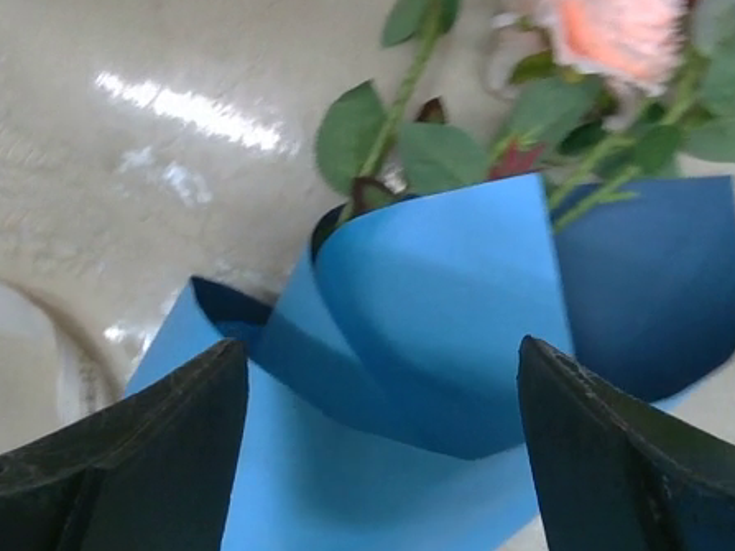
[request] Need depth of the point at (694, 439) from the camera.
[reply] 8.5 cm
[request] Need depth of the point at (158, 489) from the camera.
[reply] 9.2 cm
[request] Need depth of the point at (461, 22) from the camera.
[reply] 28.9 cm
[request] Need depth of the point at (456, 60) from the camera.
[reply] 29.1 cm
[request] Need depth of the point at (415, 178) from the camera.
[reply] 25.8 cm
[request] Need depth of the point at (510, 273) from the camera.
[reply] 25.0 cm
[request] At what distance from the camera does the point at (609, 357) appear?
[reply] 28.9 cm
